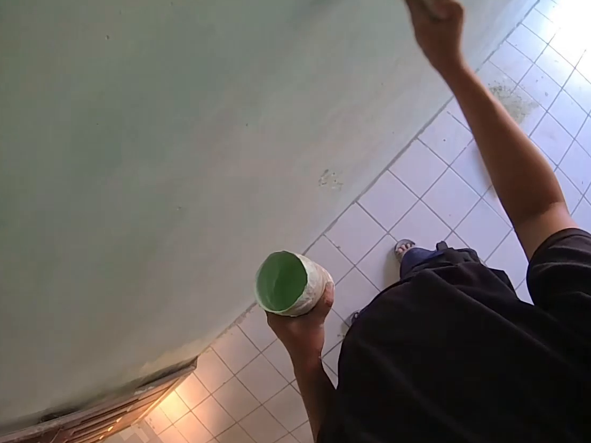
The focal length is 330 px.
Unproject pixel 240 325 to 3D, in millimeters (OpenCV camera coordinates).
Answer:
(-281, 536, 1612)

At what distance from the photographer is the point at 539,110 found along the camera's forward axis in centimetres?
126.4

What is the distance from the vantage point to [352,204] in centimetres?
153.6

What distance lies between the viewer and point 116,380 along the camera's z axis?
3.109 ft

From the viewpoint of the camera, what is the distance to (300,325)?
1.534 feet

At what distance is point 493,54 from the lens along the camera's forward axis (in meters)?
1.335

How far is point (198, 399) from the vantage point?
5.379 feet

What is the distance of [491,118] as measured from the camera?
35.3cm

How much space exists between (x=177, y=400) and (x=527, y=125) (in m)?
2.463

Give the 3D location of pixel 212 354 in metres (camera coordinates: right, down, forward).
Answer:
(-0.450, 0.723, 1.644)

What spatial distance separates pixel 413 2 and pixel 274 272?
44.1 centimetres

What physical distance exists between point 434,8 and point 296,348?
517mm

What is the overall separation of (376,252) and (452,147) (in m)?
0.616

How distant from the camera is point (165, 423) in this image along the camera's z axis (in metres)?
1.721

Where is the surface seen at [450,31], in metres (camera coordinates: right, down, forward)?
(0.198, -0.243, 0.336)

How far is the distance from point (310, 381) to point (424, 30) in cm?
52.8

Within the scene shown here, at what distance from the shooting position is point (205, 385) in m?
1.642
